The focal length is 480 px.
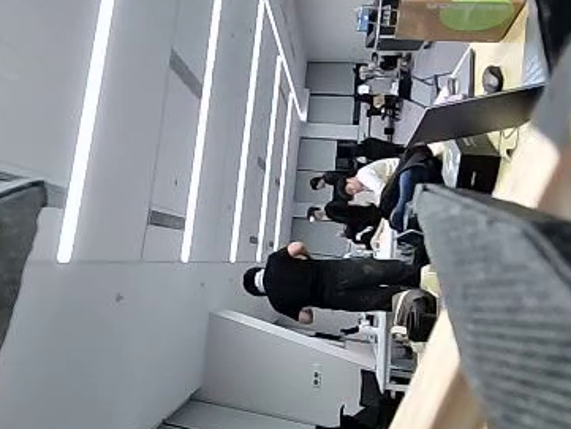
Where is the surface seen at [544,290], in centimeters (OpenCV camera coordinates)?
(3.2, 0.9, 6.4)

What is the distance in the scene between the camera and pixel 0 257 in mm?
71

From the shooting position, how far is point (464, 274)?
8.1cm

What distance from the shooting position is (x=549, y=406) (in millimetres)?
69

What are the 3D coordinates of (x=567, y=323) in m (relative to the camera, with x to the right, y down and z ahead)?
(0.033, 0.013, 0.061)

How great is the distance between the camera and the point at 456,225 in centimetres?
8.2

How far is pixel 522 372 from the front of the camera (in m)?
0.070

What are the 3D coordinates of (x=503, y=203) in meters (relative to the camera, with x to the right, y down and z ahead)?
(0.034, -0.002, 0.080)

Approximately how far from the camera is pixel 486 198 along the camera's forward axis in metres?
0.083

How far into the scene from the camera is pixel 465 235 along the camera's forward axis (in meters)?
0.080

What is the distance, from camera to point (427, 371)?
151mm

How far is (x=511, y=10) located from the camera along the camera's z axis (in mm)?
1164
